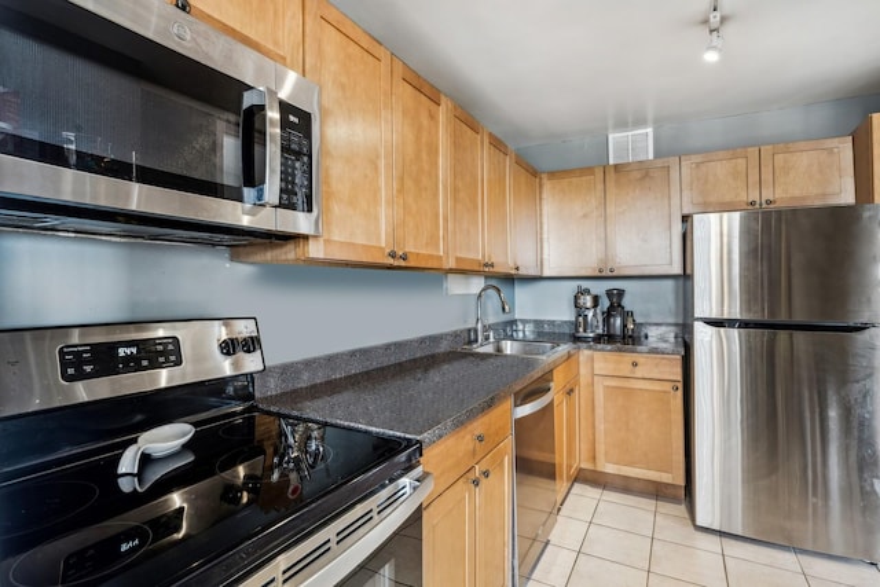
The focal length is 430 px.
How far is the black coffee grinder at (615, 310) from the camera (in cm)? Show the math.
Edge pixels: (614, 288), (614, 339)
True size ≈ 36.5 cm
Apparent size = 339 - 288 = 51 px
Distance = focal length * true size / apparent size = 430 * 36.5 / 51 = 307.7 cm
